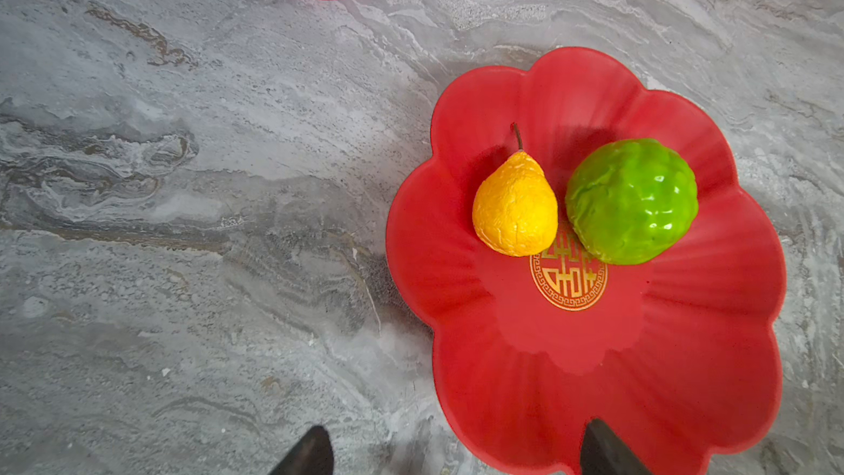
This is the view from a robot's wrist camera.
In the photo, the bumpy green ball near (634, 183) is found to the right of the gripper.
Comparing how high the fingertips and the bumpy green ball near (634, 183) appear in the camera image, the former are lower.
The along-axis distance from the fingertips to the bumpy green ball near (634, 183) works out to 13.5 cm.
